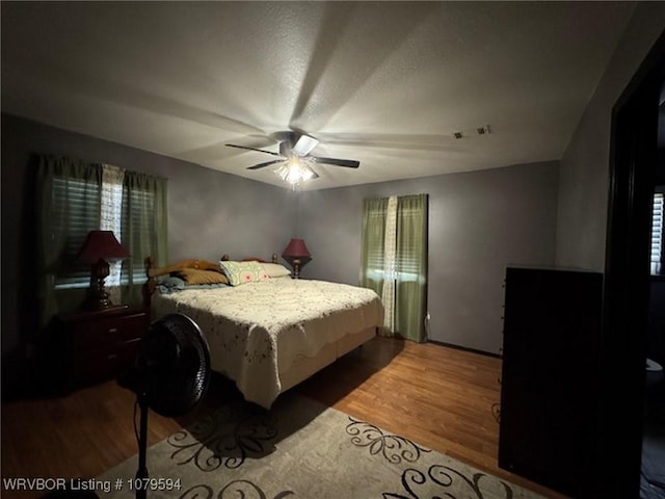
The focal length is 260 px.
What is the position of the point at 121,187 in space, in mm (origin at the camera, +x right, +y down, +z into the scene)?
(-2235, -653, 2785)

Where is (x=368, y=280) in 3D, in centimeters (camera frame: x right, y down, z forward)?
(56, 48, 412)

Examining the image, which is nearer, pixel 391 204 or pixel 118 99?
pixel 118 99

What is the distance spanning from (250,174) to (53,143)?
200 cm

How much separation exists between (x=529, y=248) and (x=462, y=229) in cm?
74

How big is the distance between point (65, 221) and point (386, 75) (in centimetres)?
304

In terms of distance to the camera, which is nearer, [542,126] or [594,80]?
[594,80]

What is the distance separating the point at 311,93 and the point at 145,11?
89 centimetres

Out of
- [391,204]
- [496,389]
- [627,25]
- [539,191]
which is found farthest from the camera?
[391,204]

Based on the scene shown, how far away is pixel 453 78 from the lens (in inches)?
61.1

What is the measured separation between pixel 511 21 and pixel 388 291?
10.5 ft

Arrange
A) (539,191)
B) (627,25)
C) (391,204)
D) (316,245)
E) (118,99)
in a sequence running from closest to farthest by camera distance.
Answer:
1. (627,25)
2. (118,99)
3. (539,191)
4. (391,204)
5. (316,245)

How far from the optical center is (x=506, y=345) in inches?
63.6

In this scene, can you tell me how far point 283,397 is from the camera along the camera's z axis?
7.46ft

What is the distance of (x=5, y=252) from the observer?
220 cm

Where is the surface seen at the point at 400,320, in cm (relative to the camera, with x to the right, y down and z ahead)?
(99, 103, 383)

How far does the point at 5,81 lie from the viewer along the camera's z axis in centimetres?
171

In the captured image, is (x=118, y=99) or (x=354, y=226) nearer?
(x=118, y=99)

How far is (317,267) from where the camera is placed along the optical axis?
477 cm

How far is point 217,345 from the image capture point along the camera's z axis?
6.81ft

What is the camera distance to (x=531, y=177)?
9.89 feet

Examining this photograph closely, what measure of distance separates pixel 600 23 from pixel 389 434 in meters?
2.50

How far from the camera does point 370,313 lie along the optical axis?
3.02m
